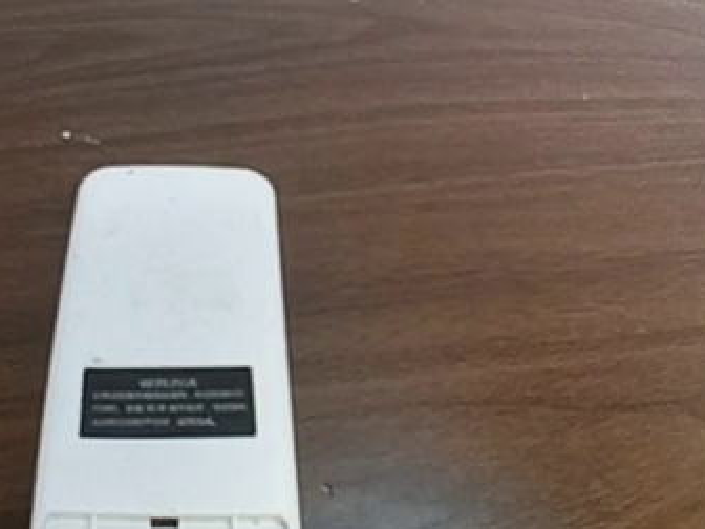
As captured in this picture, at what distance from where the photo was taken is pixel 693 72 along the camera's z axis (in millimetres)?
314

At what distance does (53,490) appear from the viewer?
124 millimetres

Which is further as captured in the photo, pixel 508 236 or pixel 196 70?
pixel 196 70

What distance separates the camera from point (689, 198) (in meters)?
0.247

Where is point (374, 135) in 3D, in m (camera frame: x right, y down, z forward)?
(0.008, -0.043, 0.236)

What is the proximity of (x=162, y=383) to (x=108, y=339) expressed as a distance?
0.017 metres

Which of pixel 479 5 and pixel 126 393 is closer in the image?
pixel 126 393

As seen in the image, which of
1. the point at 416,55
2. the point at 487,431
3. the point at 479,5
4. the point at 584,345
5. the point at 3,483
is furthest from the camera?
the point at 479,5

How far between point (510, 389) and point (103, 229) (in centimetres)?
11.2

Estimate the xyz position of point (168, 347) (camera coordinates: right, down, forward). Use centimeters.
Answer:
(-4.0, 1.8, 14.9)

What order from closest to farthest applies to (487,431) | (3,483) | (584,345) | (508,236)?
(3,483)
(487,431)
(584,345)
(508,236)

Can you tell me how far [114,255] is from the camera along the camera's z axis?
162 millimetres

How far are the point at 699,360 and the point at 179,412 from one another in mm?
154

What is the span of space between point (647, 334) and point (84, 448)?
0.160 m

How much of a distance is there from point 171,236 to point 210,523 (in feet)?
0.239

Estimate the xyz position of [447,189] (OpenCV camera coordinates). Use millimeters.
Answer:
(31, -24, 224)

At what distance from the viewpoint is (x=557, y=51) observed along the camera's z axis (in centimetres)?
29.7

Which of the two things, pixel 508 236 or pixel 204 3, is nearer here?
pixel 508 236

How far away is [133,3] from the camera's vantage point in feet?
0.872

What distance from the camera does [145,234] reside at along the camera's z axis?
0.551ft

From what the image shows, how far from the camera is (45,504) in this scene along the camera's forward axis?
122 mm

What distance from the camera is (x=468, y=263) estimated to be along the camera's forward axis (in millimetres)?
206
